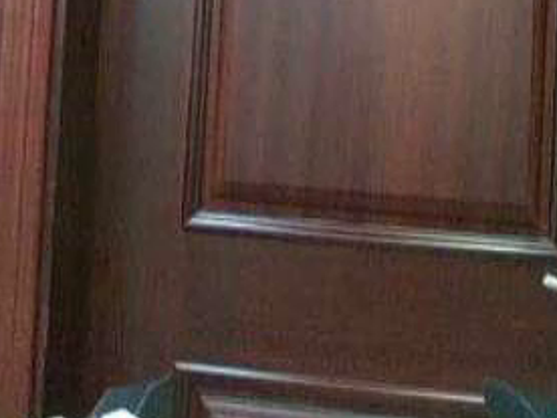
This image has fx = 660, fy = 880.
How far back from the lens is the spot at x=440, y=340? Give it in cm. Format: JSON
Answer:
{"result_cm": 76.3}
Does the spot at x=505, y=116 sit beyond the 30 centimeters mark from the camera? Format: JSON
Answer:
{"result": true}
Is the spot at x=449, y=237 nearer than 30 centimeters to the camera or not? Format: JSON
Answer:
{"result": false}
